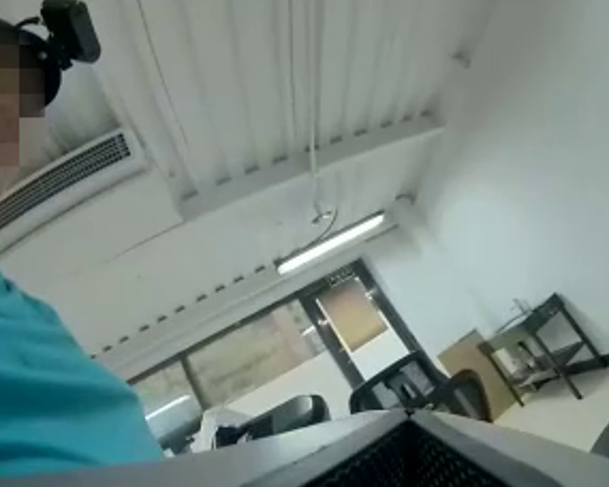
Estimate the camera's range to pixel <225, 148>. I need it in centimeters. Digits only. 223.1
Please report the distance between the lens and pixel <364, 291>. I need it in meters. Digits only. 4.040
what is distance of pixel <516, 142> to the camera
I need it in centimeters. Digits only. 203.1
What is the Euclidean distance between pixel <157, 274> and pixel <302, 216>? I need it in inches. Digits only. 57.3
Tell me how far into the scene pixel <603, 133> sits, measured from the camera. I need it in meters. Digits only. 1.330
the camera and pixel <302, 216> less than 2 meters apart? nope
